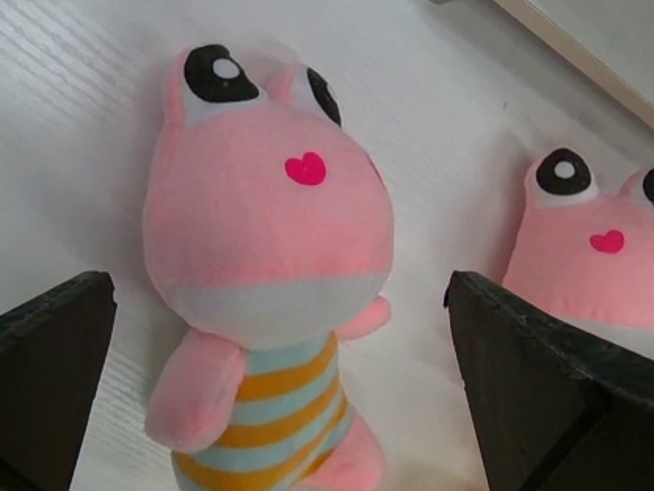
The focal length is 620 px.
does pixel x=356, y=416 sit further than 24 inches away from the lens
Write 1 for yes and 0 for no.
Answer: 0
How far does pixel x=427, y=364 sit from pixel x=413, y=297?
Answer: approx. 1.7 inches
Give the depth of pixel x=18, y=21 relative to the camera.
Answer: approx. 9.1 inches
Pixel x=289, y=44 is less than 18 inches from camera, true? Write 1 for yes and 0 for no.
Answer: 1
Work out how far pixel x=413, y=297 is from the camera's viewpoint.
Answer: approx. 13.5 inches
Depth-wise, pixel x=548, y=33 or pixel x=427, y=364: which comes first?
Answer: pixel x=548, y=33
Range to pixel x=623, y=163?
Answer: approx. 15.7 inches
What distance is there between pixel x=18, y=21 and pixel x=623, y=163?
Answer: approx. 14.0 inches
